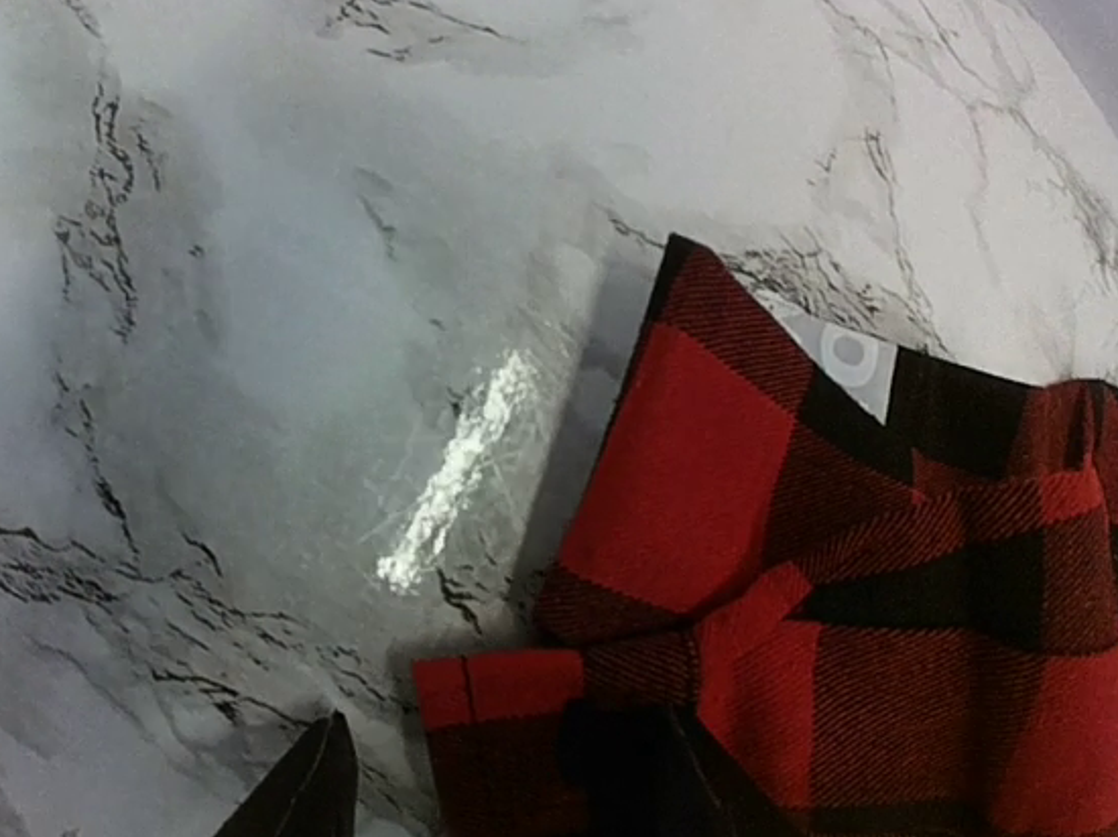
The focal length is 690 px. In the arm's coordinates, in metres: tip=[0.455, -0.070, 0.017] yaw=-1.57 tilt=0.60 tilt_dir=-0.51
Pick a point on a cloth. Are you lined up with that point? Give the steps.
Cloth: at (881, 606)
Going straight down, the gripper lands at: (503, 749)
Gap right in the picture ≈ 0.067 m
Gap up in the picture ≈ 0.015 m
Picture right, in the arm's axes = (cos(yaw), sin(yaw)) = (cos(-1.57), sin(-1.57)) = (0.001, -1.000)
Picture up, in the arm's axes = (-sin(yaw), cos(yaw)) = (1.000, 0.001)
Move = gap right × picture right + gap up × picture up = 0.067 × (0.001, -1.000) + 0.015 × (1.000, 0.001) = (0.015, -0.067) m
Target = tip + move = (0.455, -0.070) + (0.015, -0.067) = (0.470, -0.137) m
Length of the move = √(0.015² + (-0.067)²) = 0.069 m
Lined up (within 0.02 m)? 0.069 ≥ 0.02, so no
